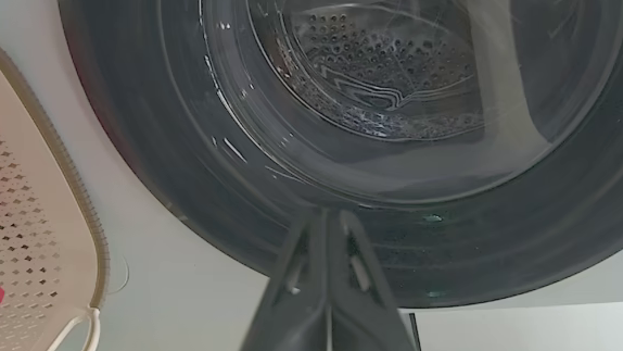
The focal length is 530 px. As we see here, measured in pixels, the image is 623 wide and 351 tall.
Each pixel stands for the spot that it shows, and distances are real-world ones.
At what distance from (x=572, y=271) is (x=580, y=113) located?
11.5 cm

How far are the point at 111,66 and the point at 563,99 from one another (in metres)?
0.32

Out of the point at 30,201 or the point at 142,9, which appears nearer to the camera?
the point at 142,9

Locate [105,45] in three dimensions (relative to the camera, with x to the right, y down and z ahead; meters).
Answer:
(-0.137, -0.086, 0.351)

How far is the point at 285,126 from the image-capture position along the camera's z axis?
0.43m

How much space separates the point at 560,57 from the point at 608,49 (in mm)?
30

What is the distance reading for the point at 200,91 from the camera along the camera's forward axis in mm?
382

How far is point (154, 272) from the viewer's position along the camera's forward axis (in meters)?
0.53

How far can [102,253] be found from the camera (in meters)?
0.48

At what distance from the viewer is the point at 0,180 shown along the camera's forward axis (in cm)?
45.4

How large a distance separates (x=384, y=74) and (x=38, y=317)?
0.35 meters

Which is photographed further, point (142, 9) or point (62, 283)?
point (62, 283)

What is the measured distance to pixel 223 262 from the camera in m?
0.51

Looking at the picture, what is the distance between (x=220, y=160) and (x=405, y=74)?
6.19 inches

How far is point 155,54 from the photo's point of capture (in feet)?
1.18

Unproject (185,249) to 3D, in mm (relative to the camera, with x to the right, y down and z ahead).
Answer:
(-117, 70, 507)

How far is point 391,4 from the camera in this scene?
0.38 m

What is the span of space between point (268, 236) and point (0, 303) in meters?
0.22

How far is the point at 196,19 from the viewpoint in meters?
0.37

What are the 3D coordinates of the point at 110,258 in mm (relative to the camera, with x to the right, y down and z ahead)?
(-195, 81, 528)
